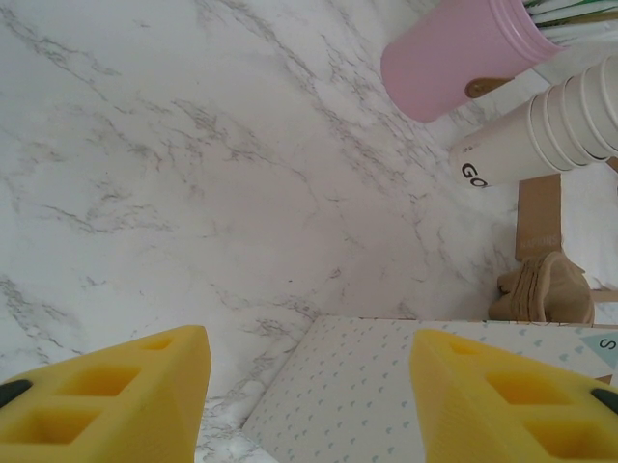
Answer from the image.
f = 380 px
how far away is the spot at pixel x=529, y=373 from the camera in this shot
The depth is 7.0 centimeters.
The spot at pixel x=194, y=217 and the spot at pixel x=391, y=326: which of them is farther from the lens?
Looks like the spot at pixel x=194, y=217.
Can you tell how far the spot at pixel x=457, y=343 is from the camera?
That's 8.2 centimeters.
